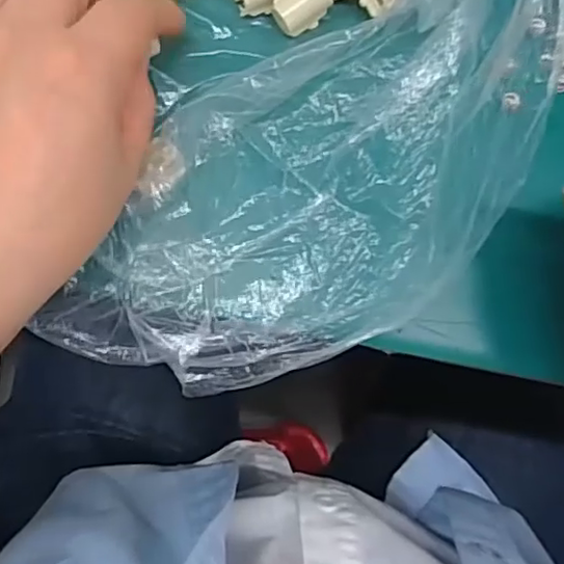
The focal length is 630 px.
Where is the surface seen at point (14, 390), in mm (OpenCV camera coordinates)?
(-211, 85, 482)

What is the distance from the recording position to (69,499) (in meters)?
0.302

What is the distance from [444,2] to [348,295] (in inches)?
4.75

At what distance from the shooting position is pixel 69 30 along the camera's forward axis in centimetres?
18.2

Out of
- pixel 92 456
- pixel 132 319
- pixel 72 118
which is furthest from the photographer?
pixel 92 456

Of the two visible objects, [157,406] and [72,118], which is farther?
[157,406]

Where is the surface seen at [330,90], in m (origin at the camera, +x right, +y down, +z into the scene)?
(0.019, -0.078, 0.254)

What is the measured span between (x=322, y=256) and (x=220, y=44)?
0.095 m

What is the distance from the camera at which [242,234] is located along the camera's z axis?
0.796ft

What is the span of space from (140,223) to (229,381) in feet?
0.220

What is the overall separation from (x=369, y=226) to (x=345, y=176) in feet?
0.071

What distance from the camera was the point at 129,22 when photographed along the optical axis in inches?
7.59

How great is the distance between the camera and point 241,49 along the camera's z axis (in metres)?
0.249

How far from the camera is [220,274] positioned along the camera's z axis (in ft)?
0.802

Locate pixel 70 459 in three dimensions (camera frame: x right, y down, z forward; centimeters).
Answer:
(-14.3, 11.9, 41.8)

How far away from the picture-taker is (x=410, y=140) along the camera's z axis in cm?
24.4

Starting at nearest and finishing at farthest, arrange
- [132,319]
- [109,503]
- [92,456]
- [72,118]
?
1. [72,118]
2. [132,319]
3. [109,503]
4. [92,456]

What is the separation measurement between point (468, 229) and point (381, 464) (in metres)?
0.264

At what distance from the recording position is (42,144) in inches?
6.79

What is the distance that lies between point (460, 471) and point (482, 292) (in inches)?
9.43

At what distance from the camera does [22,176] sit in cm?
17.3

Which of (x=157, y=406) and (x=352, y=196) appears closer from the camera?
(x=352, y=196)

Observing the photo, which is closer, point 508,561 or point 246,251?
point 246,251
